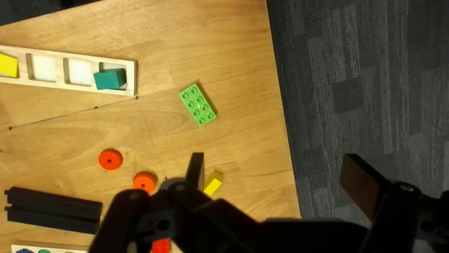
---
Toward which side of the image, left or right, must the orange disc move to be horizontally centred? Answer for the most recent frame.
Right.

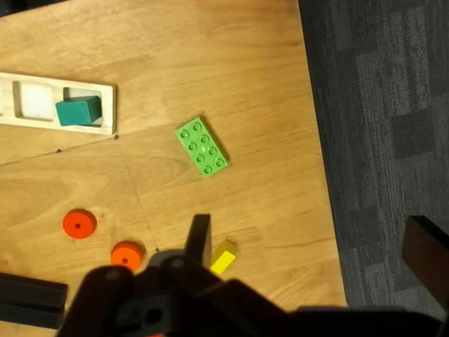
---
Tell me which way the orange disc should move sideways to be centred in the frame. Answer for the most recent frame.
Right.

